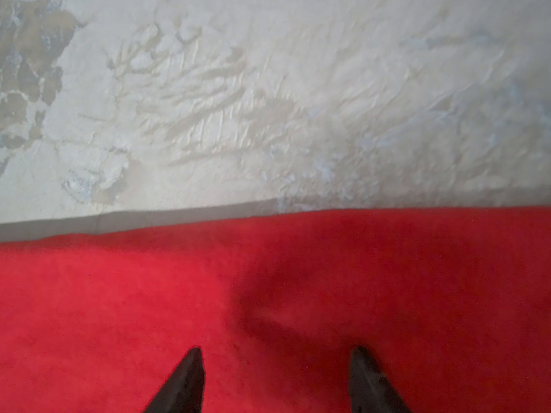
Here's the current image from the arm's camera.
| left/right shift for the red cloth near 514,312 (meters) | 0.067 right |
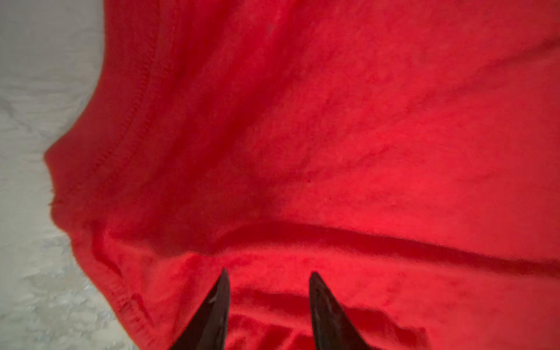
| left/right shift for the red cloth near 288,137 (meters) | 0.012 right |
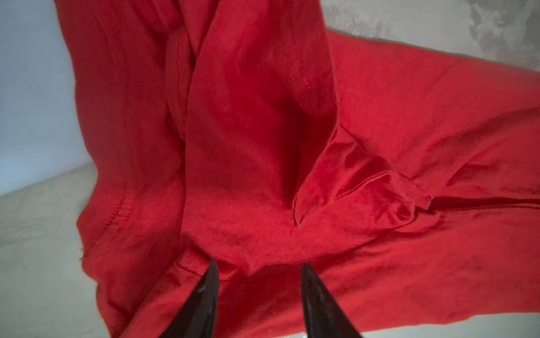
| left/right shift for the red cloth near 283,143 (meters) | 0.020 right |
